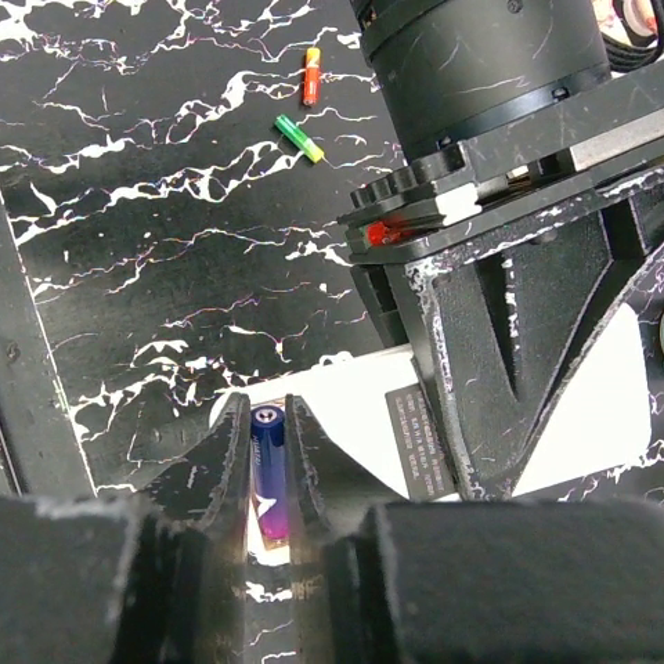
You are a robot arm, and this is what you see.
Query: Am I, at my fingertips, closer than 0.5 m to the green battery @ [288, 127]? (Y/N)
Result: Y.
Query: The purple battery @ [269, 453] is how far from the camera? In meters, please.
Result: Approx. 0.139 m.
